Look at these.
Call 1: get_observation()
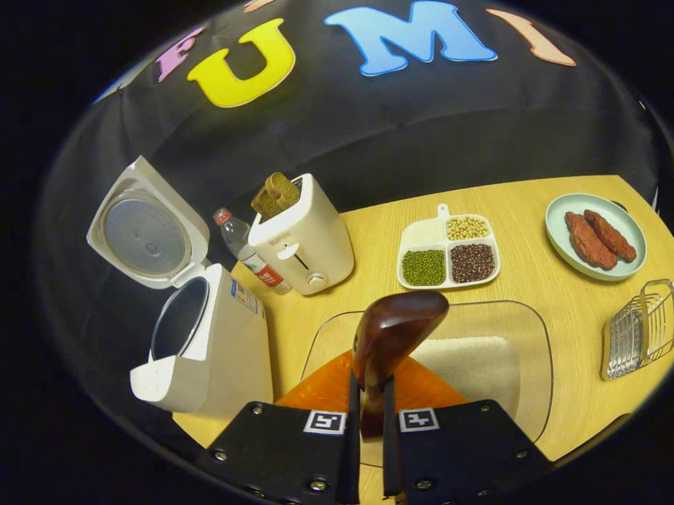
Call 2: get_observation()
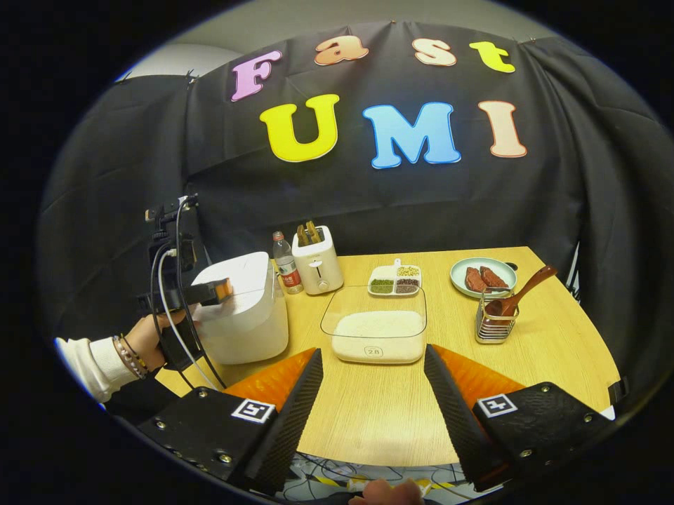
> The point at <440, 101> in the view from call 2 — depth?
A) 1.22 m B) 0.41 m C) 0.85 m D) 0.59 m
D
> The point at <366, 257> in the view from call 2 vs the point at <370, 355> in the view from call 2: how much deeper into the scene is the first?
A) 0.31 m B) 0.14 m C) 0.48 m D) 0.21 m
C
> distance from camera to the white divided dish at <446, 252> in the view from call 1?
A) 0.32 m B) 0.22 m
A
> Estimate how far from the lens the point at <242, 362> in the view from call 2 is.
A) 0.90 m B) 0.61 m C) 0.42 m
C
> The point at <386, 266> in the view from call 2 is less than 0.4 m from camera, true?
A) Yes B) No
B
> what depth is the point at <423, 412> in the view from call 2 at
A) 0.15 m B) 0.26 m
B
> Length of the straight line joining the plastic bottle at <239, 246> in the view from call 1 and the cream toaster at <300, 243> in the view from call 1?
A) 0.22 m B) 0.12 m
B
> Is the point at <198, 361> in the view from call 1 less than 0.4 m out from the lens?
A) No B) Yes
B
